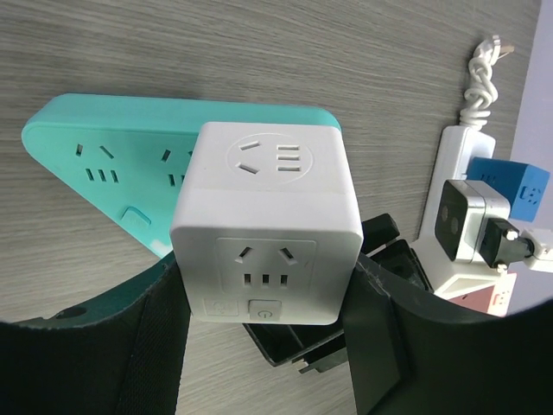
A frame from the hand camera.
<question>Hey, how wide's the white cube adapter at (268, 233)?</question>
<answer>around 0.056m</answer>
